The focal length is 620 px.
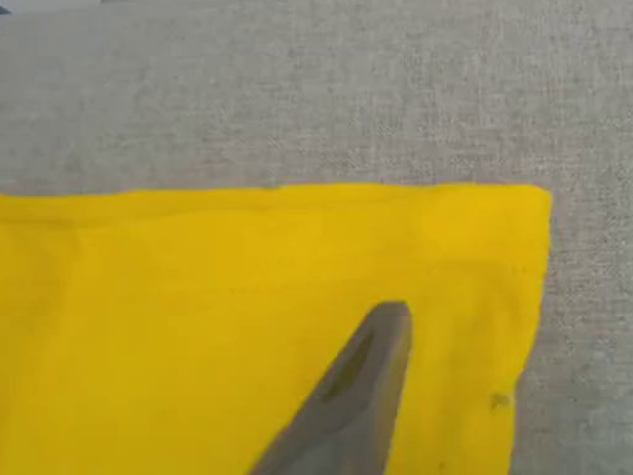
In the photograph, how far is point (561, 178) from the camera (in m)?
0.139

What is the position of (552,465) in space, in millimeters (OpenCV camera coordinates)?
(49, 49, 122)

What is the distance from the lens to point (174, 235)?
0.562ft

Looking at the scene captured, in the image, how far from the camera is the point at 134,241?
17.3cm

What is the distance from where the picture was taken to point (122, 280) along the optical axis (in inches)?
6.80

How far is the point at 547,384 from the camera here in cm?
12.8

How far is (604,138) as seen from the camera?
13.6cm

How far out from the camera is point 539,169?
14.1 cm

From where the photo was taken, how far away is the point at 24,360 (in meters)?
0.174

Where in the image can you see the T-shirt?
(84, 380)
